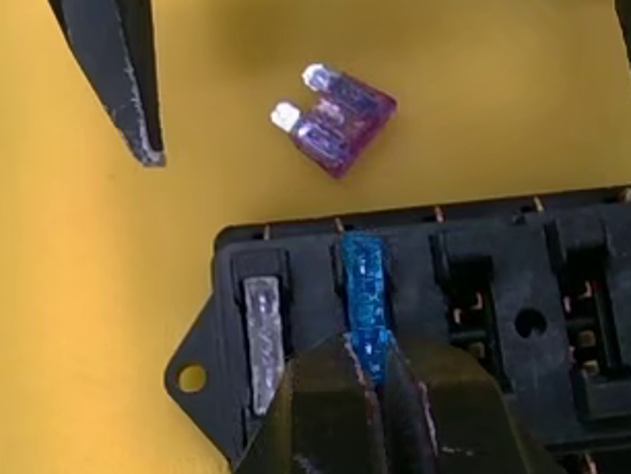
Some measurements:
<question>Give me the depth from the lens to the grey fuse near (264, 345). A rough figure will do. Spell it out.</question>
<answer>Eleven centimetres</answer>
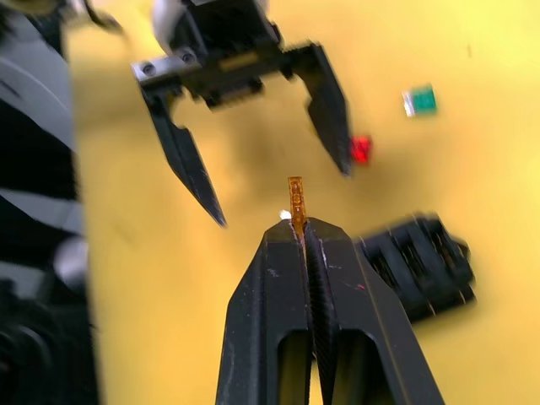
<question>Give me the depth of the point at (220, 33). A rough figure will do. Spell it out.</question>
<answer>Sixteen centimetres</answer>
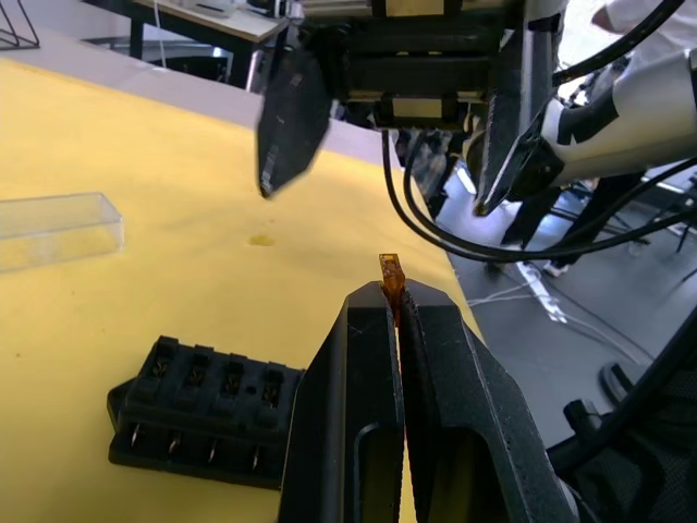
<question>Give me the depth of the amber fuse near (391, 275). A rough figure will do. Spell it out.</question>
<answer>Ten centimetres</answer>
